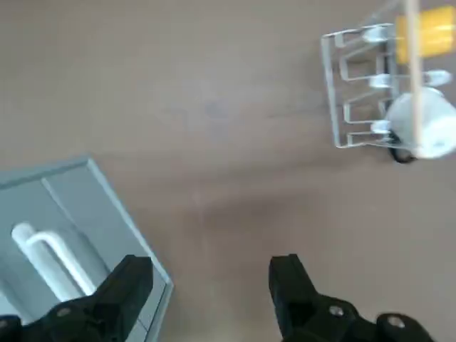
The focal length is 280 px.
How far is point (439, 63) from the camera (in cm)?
55.8
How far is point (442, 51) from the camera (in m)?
0.42
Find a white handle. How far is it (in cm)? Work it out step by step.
Position in the image: (27, 239)
Edge pixels: (38, 271), (68, 248)
Size in the image = sqrt((68 - 38)**2 + (271 - 248)**2) = 38 px
True size ~ 4.5 cm
Depth = focal length * true size / size in the image = 280 * 4.5 / 38 = 33.2 cm
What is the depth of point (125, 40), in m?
0.54
